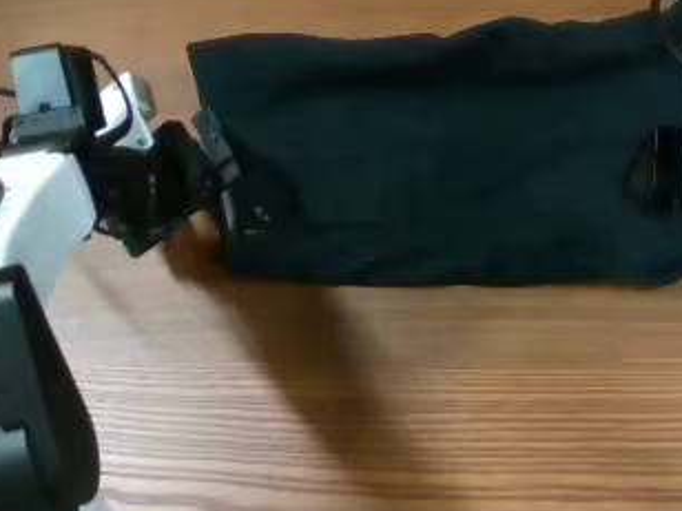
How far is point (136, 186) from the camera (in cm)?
78.2
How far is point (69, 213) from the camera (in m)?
0.628
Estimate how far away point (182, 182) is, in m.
0.830
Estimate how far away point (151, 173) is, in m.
0.800
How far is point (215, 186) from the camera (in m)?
0.830
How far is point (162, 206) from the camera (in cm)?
82.1
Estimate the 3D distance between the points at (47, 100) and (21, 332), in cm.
30.5
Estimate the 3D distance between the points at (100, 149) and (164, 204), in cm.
13.0
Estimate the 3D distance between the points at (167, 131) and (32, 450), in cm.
41.0
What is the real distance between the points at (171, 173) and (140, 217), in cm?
4.5
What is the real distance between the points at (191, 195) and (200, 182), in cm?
1.4
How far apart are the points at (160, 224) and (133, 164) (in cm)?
7.1
